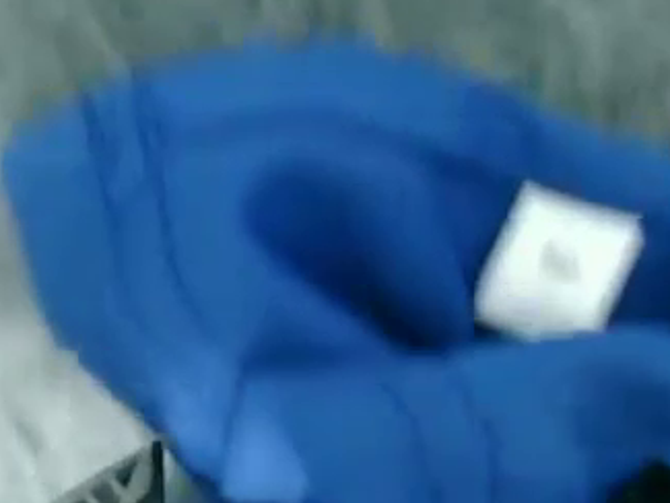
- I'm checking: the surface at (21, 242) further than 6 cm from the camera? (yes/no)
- yes
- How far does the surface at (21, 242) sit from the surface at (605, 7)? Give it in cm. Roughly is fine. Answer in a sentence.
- In the real scene, the surface at (605, 7) and the surface at (21, 242) are separated by 7 cm, point to point.
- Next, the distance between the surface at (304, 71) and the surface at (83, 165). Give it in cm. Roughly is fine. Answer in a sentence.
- The distance of the surface at (304, 71) from the surface at (83, 165) is about 3 cm.
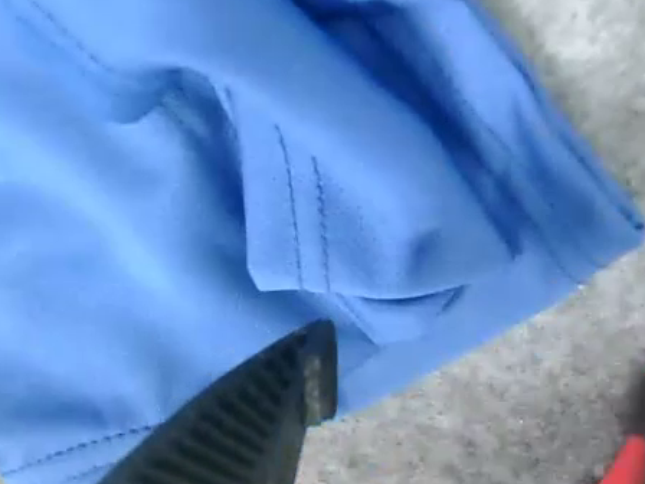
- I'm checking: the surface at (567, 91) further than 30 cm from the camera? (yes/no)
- no
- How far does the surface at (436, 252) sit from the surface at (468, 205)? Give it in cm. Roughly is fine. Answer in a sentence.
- In the real scene, the surface at (468, 205) and the surface at (436, 252) are separated by 1 cm, point to point.
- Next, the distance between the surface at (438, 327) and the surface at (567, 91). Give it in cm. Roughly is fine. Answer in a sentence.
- The distance of the surface at (438, 327) from the surface at (567, 91) is about 6 cm.
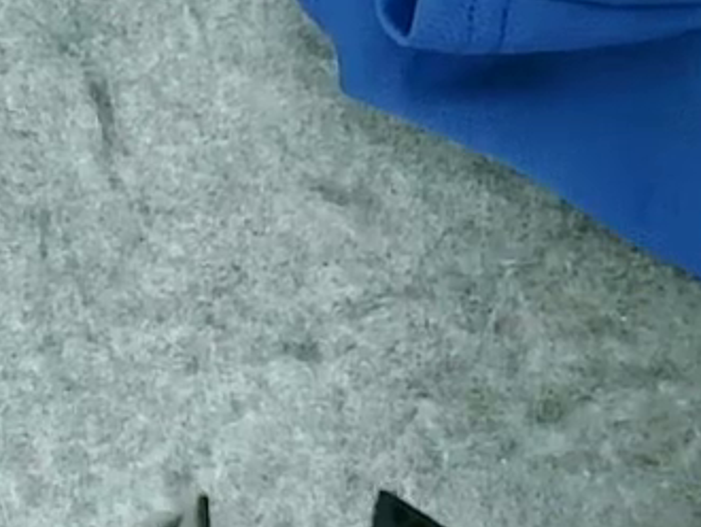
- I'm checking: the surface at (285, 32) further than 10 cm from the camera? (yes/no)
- yes
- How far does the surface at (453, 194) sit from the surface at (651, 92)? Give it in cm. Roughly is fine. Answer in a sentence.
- In the real scene, the surface at (651, 92) and the surface at (453, 194) are separated by 5 cm, point to point.
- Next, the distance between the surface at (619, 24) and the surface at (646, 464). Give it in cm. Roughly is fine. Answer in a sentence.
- The distance of the surface at (619, 24) from the surface at (646, 464) is about 10 cm.
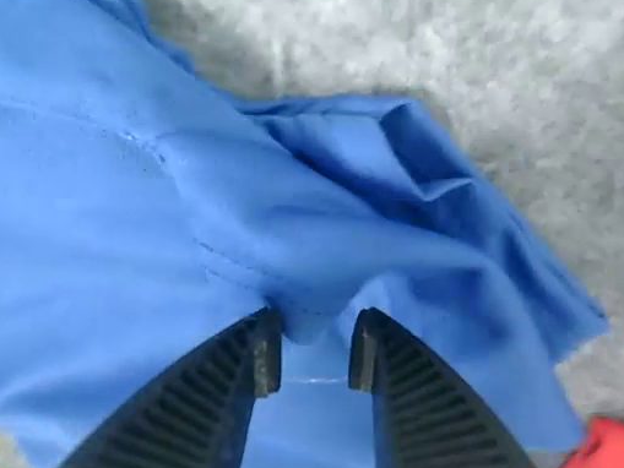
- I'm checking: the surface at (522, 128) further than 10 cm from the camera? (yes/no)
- yes
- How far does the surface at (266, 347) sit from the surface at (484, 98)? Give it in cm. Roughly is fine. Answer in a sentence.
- In the real scene, the surface at (484, 98) and the surface at (266, 347) are separated by 8 cm, point to point.
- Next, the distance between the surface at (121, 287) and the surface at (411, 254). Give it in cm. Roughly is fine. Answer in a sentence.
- The distance of the surface at (121, 287) from the surface at (411, 254) is about 8 cm.
